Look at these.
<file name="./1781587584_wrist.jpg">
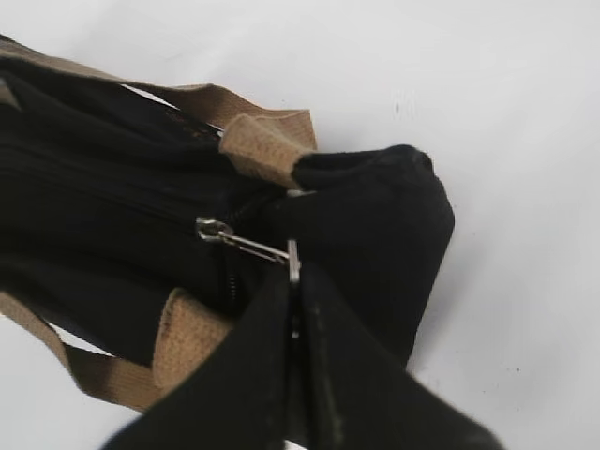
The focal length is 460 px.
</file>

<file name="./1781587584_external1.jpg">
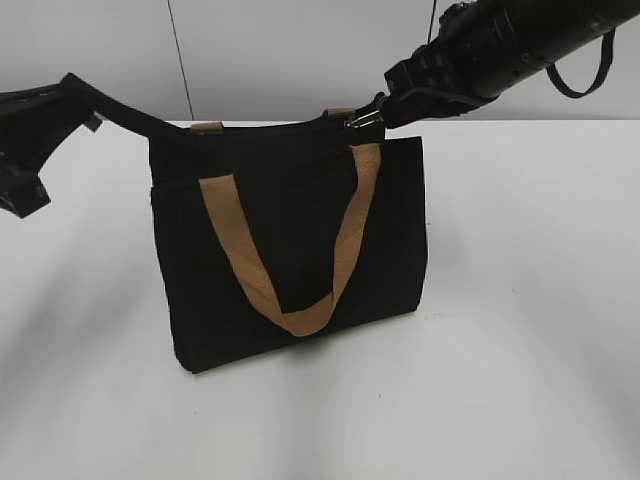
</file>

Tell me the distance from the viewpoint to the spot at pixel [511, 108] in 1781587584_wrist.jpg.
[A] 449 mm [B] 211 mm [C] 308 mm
[C]
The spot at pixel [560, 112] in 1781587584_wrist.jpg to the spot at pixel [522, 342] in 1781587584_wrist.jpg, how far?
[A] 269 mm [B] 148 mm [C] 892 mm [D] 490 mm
[B]
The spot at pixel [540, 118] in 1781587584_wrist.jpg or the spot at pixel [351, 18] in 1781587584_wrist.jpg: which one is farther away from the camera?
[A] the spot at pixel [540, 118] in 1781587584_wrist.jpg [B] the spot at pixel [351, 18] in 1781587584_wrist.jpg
[B]
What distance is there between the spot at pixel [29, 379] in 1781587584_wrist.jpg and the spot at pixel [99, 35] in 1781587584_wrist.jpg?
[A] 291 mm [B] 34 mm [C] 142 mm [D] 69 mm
[A]
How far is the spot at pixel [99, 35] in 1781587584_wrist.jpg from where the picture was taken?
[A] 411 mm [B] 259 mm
[A]
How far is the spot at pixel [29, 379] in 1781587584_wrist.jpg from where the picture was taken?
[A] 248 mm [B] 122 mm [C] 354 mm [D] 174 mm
[C]
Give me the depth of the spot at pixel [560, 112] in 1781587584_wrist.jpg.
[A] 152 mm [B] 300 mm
[B]
